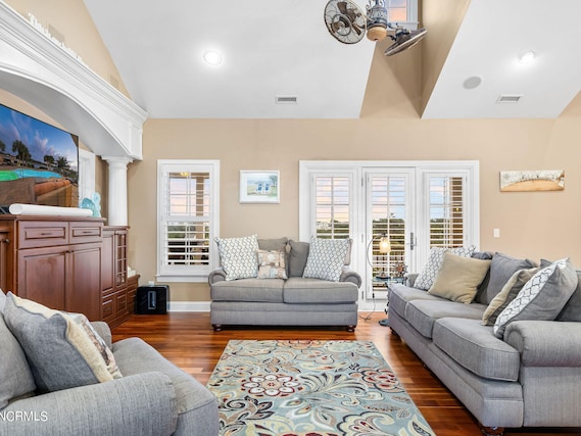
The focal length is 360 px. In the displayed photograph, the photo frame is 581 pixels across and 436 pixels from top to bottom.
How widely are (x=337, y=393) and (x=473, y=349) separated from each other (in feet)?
3.26

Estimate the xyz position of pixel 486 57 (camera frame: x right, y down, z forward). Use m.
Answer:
(2.27, -1.86, 4.27)

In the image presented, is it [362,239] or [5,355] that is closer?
[5,355]

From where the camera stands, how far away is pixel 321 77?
15.2ft

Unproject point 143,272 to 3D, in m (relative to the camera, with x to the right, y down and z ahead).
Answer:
(-2.10, 0.77, 5.15)

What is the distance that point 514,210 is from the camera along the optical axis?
5135 mm

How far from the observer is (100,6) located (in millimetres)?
3954

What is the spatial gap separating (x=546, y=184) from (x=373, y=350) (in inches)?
142

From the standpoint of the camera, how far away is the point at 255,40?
4247 mm

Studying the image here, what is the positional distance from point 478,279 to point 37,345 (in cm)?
334

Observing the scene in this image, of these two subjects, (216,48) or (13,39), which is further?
(216,48)

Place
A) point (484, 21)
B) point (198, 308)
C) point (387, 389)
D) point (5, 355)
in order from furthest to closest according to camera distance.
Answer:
point (198, 308) > point (484, 21) > point (387, 389) > point (5, 355)

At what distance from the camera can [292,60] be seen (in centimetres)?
447

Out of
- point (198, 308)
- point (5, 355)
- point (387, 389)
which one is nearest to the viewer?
point (5, 355)

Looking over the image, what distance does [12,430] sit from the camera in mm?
1120

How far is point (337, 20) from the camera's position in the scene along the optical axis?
278cm

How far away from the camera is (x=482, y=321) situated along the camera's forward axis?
102 inches

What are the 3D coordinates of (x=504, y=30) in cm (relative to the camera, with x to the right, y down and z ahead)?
(229, -201, 395)

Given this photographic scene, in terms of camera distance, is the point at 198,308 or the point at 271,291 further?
the point at 198,308

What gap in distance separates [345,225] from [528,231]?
2527mm

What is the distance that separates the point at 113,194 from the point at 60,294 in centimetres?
193

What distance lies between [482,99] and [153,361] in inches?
195

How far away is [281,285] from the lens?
4.21m
